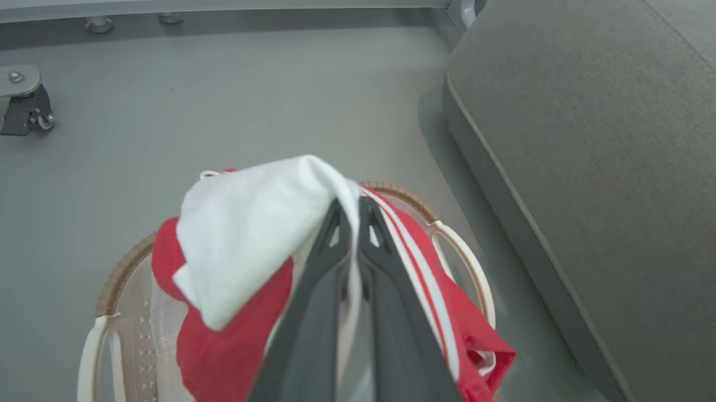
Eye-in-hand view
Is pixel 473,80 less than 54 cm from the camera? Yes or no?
Yes

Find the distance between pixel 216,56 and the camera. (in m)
Pixel 216,56 sits about 0.50 m away.

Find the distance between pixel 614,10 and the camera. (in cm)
I'd estimate 28 cm.

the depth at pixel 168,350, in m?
Roughly 0.27 m from the viewpoint.

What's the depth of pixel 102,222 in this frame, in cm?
36 cm.

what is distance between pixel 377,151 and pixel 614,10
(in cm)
roughly 33 cm

